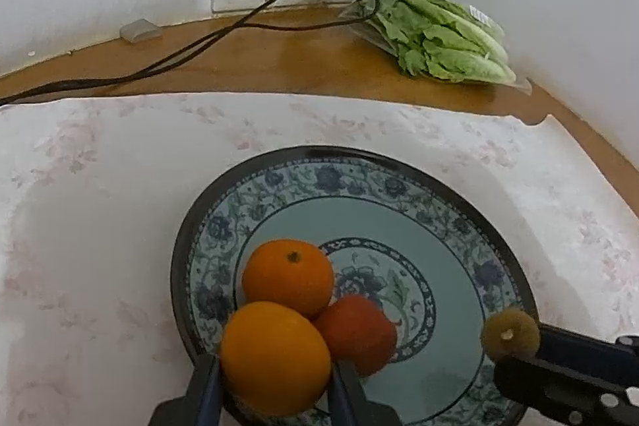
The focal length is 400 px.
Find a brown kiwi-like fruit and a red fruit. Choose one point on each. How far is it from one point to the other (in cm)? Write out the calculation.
Brown kiwi-like fruit: pixel (511, 334), depth ~ 13.3 cm
Red fruit: pixel (358, 333), depth ~ 13.7 cm
Offset across the image ~ 6.1 cm
Depth offset = 13.7 - 13.3 = 0.4 cm
Distance = sqrt(offset across the image**2 + depth offset**2) = sqrt(6.1**2 + 0.4**2) = 6.1 cm
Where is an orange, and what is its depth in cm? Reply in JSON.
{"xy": [275, 357], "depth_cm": 10.8}
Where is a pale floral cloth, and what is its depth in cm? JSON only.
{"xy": [25, 277], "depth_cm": 16.1}
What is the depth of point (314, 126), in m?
0.274
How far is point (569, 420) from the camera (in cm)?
10.1
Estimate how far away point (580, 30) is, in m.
0.391
